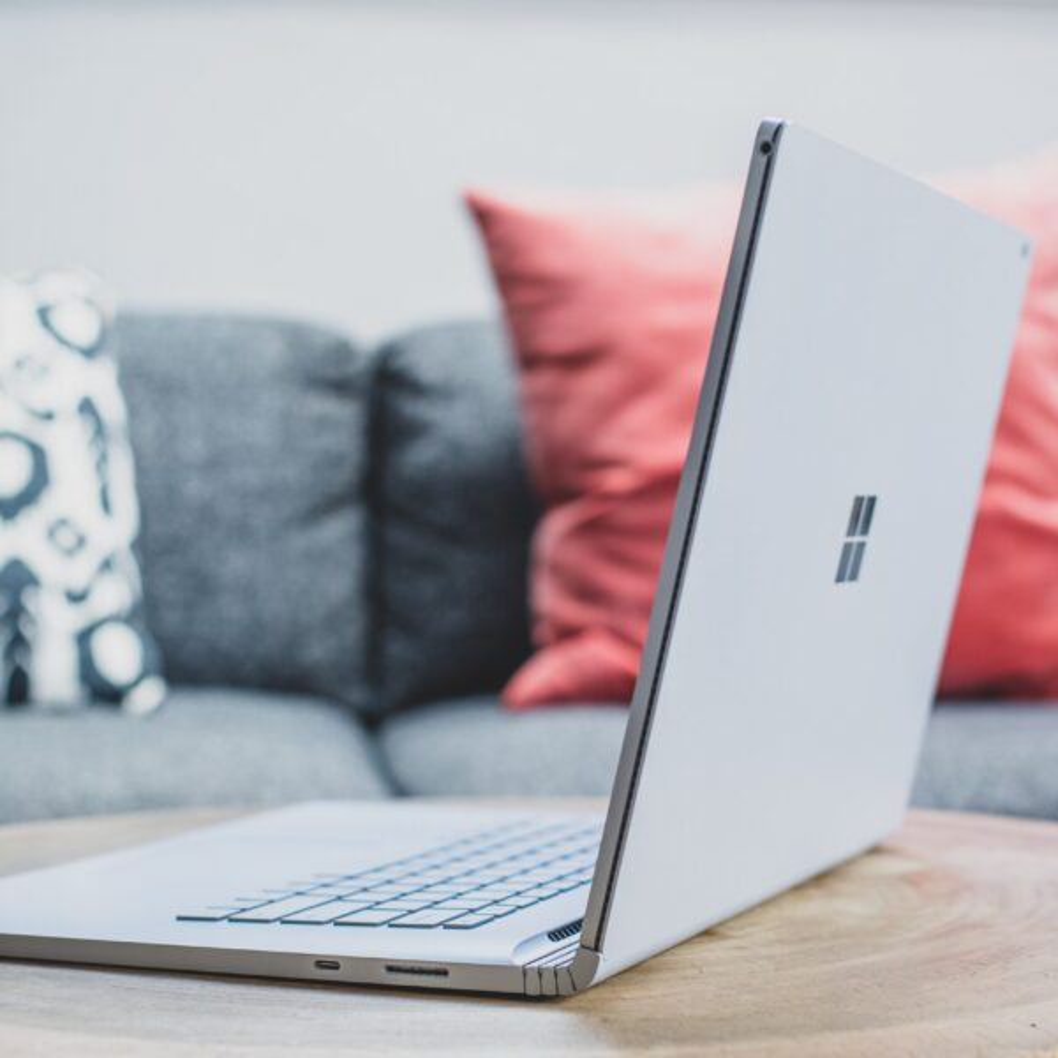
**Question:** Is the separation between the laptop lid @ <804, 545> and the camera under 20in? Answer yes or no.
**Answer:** No.

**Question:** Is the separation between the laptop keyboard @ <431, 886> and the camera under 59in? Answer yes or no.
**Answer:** Yes.

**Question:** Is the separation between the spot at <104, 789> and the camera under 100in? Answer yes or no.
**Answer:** Yes.

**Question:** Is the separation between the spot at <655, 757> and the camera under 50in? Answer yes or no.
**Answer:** Yes.

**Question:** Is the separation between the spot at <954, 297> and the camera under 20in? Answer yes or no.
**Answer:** No.

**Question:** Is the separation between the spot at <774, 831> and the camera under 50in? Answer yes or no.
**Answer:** Yes.

